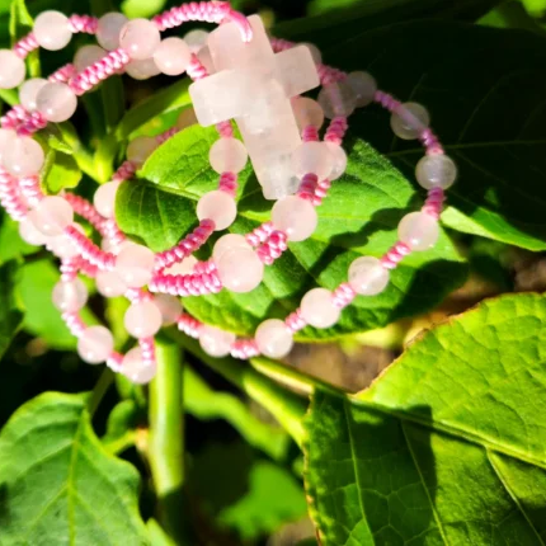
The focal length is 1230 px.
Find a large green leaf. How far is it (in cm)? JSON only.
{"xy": [305, 260], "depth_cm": 23.5}
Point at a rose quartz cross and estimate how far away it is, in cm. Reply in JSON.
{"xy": [257, 99], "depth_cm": 20.7}
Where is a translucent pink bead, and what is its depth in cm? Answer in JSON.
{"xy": [295, 217], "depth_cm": 21.5}
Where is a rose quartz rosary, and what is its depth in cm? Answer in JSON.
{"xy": [216, 100], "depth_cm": 20.7}
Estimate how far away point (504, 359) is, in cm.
23.4
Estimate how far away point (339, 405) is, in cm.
24.4
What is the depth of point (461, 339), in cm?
23.8
